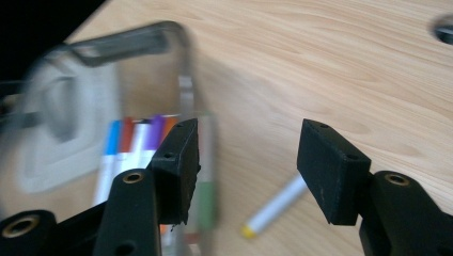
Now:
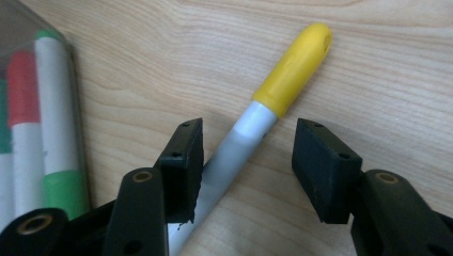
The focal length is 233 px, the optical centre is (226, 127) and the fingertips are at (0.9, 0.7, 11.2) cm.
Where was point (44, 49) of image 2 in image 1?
[205, 123]
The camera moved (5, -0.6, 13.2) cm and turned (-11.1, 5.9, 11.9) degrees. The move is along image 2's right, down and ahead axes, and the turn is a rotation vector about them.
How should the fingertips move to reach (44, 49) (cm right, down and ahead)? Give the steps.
Match in image 1: (205, 123)
Lens distortion: small
With the camera's turn undone = (205, 123) rotated by (11.1, -5.9, -11.9) degrees = (175, 84)
Parallax in x = 175 - 44 = 131 px
Pixels from centre = 175 - 226 = -51 px
Depth = (focal length * move right - pixels from centre * move ahead) / parallax = (233 * 5 - (-51) * 13.2) / 131 = (1165 - (-673.2)) / 131 = 1838.2 / 131 = 14.0 cm
Right of the camera = (x - centre x) * depth / focal length = (44 - 226) * 14.0 / 233 = -10.9 cm
Down from the camera = (y - centre y) * depth / focal length = (49 - 127) * 14.0 / 233 = -4.7 cm
Offset = (right, down, depth) - fingertips = (-10.9, -4.7, 14.0) - (0.9, 0.7, 11.2) = (-11.8, -5.4, 2.8) cm
Would closing now pinch that exact spot? no
